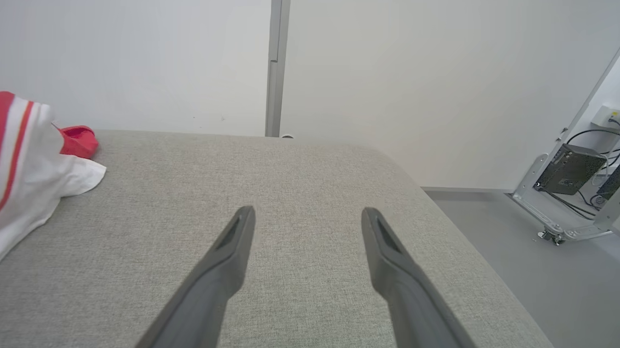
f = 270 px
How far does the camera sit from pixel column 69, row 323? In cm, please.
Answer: 16.5
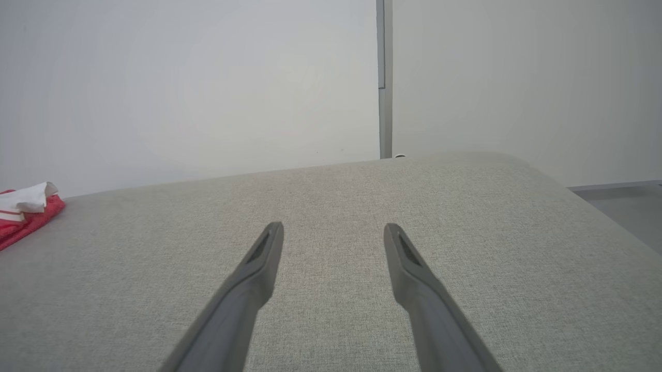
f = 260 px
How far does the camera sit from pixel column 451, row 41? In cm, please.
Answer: 54.6
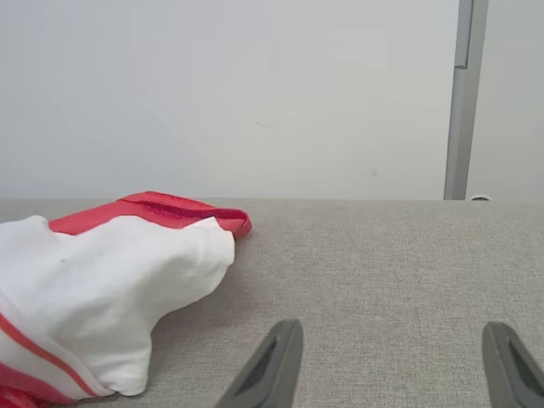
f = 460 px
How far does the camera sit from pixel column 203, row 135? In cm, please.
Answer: 61.1
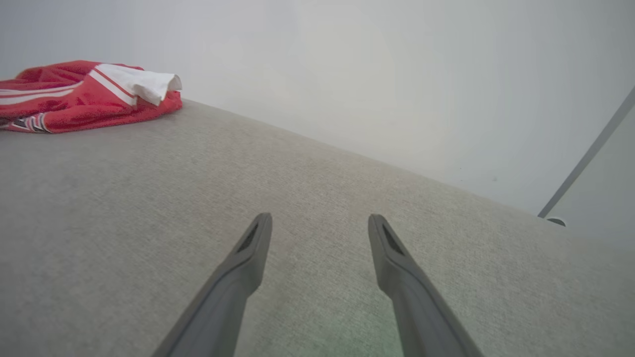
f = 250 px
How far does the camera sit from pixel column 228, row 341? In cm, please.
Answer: 6.5
